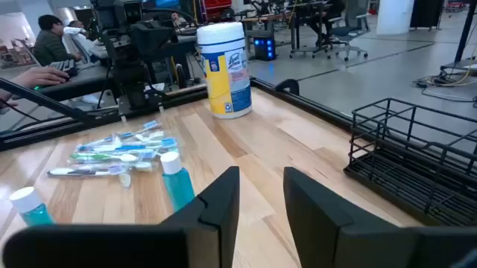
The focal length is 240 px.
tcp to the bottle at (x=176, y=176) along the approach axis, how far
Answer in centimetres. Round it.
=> 17 centimetres
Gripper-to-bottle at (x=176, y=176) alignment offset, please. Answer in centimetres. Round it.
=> left: 9 centimetres, then down: 10 centimetres
